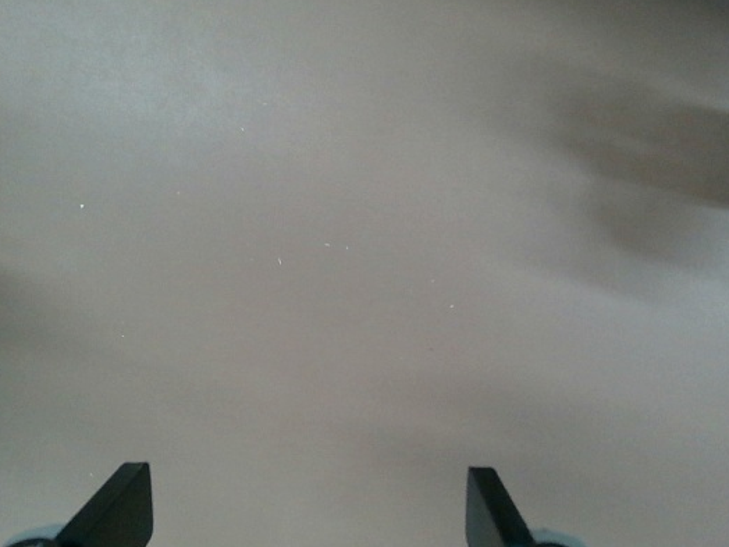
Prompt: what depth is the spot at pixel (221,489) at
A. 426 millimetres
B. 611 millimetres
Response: B

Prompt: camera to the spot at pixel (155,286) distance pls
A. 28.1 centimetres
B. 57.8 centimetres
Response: B

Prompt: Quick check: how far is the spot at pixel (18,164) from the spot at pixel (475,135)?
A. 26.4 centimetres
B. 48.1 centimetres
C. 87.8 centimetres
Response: B

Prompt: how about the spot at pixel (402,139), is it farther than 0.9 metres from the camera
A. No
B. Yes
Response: A

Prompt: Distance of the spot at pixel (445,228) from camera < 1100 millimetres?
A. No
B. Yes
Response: B

